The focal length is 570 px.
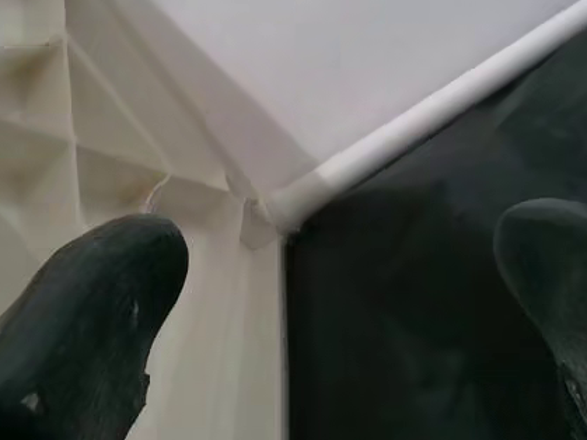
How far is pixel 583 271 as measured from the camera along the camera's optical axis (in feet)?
0.25

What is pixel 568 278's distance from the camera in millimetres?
80

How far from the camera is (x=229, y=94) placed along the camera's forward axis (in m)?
0.54

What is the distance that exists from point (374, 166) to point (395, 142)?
0.103ft

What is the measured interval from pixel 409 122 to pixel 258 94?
0.15 metres

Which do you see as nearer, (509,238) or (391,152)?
(509,238)

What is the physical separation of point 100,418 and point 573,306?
0.210ft

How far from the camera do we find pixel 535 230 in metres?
0.09

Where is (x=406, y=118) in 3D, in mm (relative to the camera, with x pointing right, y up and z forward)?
(111, 100, 544)

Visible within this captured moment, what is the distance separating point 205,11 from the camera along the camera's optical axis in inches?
20.21

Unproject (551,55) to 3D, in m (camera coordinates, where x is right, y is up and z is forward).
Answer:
(0.252, 0.161, 0.536)

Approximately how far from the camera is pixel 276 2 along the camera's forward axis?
1.683 feet

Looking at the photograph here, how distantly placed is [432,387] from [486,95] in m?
0.34

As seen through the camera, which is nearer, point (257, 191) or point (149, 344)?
point (149, 344)

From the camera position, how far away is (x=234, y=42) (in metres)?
0.52

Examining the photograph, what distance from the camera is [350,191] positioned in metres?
0.57

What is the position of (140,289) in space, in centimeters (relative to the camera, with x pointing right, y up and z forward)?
(-2.2, -1.0, 8.1)

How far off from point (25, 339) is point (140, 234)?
0.086ft

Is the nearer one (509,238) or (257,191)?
(509,238)

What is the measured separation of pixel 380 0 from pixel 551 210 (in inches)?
18.65

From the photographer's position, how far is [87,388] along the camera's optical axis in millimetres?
68
